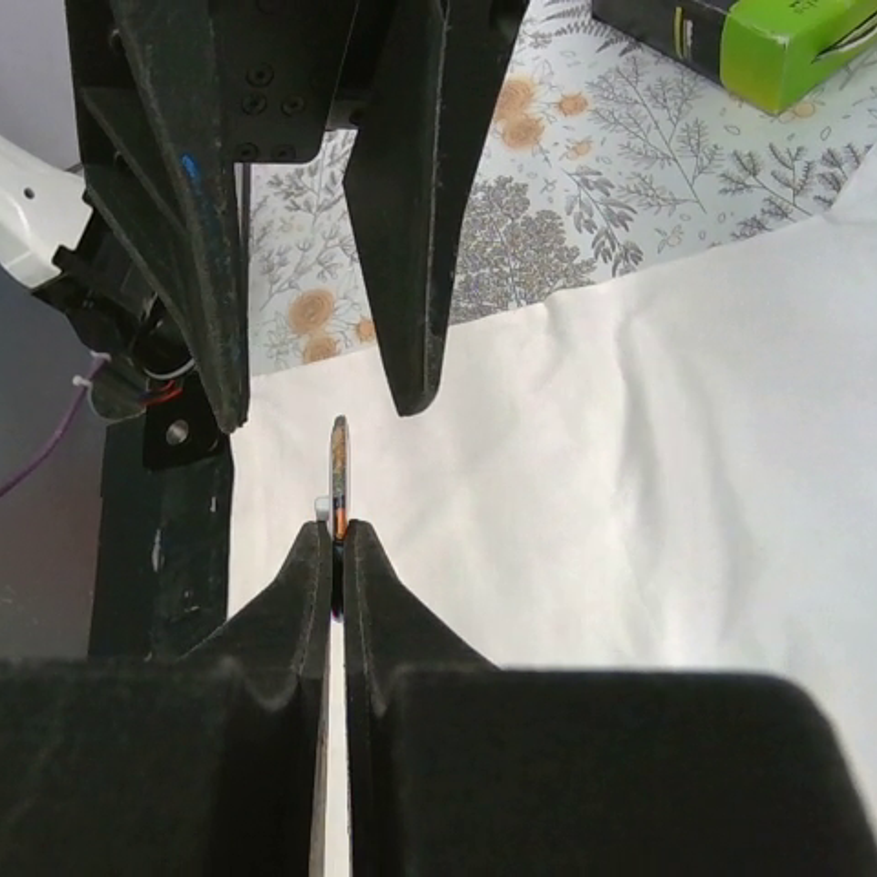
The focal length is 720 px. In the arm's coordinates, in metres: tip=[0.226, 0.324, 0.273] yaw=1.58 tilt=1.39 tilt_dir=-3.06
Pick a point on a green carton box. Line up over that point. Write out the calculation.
Green carton box: pixel (768, 50)
Spot straight below the gripper: (555, 713)
Error right in the picture ~ 0.179 m
Error up in the picture ~ 0.343 m
Picture right, in the arm's axes = (cos(yaw), sin(yaw)) = (cos(1.58), sin(1.58)) = (-0.009, 1.000)
Picture up, in the arm's axes = (-sin(yaw), cos(yaw)) = (-1.000, -0.009)
Move = error right * picture right + error up * picture up = 0.179 * (-0.009, 1.000) + 0.343 * (-1.000, -0.009) = (-0.345, 0.176) m
New position = tip + move = (0.226, 0.324) + (-0.345, 0.176) = (-0.119, 0.500) m
Length of the move = sqrt((-0.345)**2 + 0.176**2) = 0.387 m
Lined up before moving (within 0.02 m)? 0.387 >= 0.02, so no
